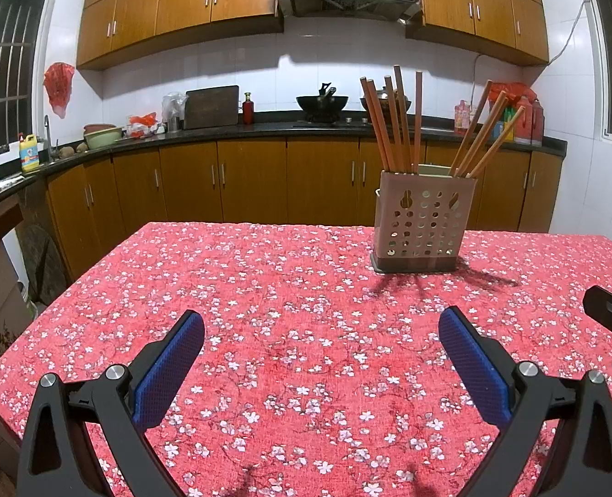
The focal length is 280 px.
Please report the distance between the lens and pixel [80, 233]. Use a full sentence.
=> The distance from the camera to pixel [80, 233] is 1224 millimeters.
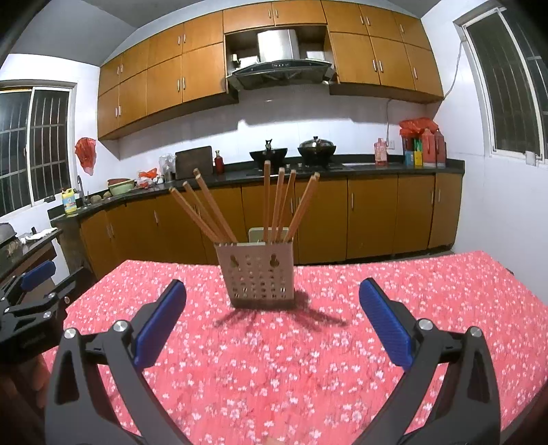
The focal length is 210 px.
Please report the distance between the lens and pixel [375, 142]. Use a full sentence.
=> The distance from the camera to pixel [375, 142] is 1767 millimeters.
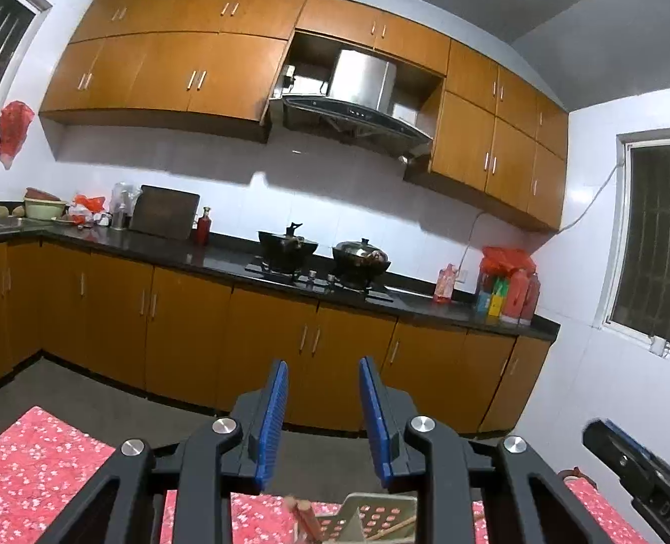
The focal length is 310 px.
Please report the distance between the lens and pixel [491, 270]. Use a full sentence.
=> The distance from the camera to pixel [491, 270] is 1968 millimeters.
